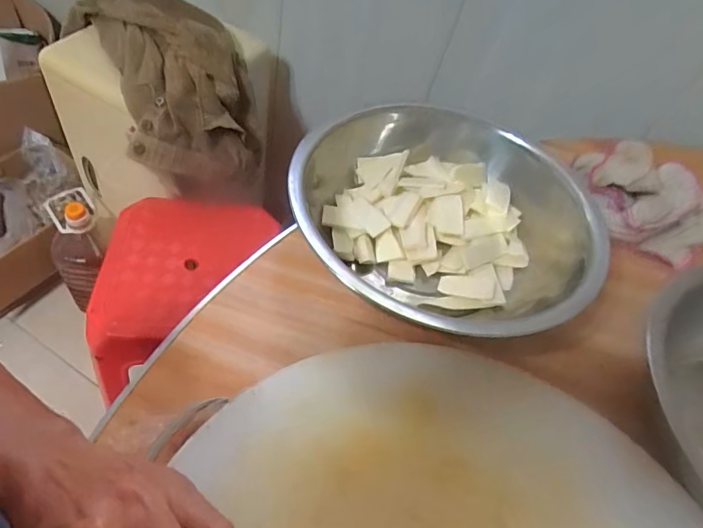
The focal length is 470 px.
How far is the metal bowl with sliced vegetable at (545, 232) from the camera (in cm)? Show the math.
Edges: (292, 154), (602, 287)
True size ≈ 31.9 cm
Size in pixels = sqrt((602 - 292)^2 + (287 - 154)^2) = 337 px
Depth = focal length * true size / size in pixels = 470 * 31.9 / 337 = 44.5 cm
